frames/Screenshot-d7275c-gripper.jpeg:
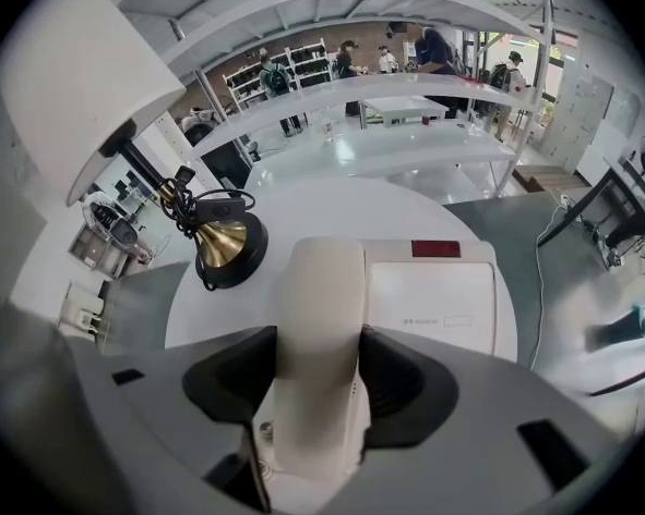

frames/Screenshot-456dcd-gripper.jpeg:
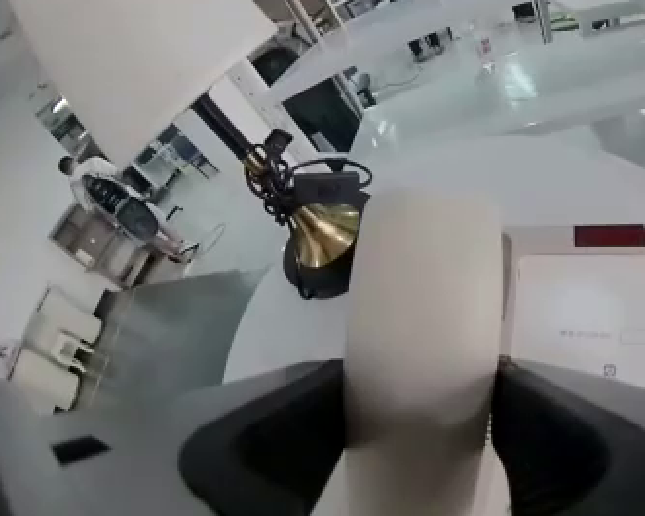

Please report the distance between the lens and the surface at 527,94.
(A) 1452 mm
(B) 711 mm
(B) 711 mm
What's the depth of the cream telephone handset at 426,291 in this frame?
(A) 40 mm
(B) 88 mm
(B) 88 mm
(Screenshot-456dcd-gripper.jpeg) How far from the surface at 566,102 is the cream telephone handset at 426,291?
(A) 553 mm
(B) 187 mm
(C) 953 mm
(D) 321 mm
(C) 953 mm
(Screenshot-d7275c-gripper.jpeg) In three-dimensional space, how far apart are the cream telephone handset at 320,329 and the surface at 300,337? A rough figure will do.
13 mm
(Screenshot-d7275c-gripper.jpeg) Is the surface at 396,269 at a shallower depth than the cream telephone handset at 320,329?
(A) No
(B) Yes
(A) No
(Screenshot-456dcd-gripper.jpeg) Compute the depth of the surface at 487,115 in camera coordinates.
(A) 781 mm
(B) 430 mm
(A) 781 mm
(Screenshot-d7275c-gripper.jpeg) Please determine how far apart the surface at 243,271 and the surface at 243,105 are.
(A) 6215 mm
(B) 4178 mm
(A) 6215 mm
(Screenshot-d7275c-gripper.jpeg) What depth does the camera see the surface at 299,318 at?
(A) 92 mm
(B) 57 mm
(A) 92 mm
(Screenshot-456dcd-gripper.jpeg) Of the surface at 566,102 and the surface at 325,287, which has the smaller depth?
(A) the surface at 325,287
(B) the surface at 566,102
(A) the surface at 325,287
